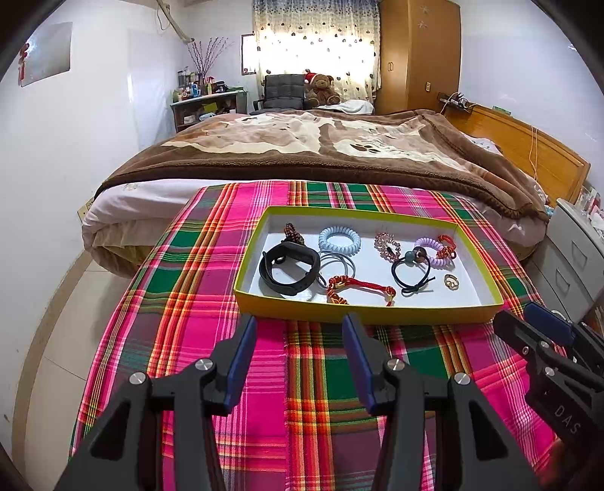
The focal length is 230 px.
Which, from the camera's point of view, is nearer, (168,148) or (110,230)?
(110,230)

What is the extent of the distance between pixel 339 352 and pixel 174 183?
1.813ft

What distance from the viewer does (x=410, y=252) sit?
10.18 inches

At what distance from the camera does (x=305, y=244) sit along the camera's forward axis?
0.285m

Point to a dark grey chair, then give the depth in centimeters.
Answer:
[283,89], 192.9 centimeters

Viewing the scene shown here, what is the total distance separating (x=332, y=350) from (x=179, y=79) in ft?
9.355

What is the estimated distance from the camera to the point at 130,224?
51.6cm

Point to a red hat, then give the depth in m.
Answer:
(310, 77), 1.891 m

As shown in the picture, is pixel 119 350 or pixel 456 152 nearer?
pixel 119 350

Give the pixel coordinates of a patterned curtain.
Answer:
(313, 38)

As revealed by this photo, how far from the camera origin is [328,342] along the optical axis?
0.192 metres

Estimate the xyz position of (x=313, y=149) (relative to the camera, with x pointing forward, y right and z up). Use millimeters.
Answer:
(766, 54, 397)

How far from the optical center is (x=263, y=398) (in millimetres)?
154

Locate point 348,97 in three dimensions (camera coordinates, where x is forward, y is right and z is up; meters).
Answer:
(2.061, 0.558, 1.791)

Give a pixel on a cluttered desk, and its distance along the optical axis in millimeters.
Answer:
(204, 102), 1898 millimeters

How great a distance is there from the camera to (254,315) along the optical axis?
0.210m

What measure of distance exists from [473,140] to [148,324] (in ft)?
5.870

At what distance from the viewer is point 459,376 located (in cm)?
6.2

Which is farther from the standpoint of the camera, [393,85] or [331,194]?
[393,85]

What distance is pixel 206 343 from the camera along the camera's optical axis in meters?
0.187

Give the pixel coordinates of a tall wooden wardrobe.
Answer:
(419, 53)

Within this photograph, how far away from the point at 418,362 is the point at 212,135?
104.5cm
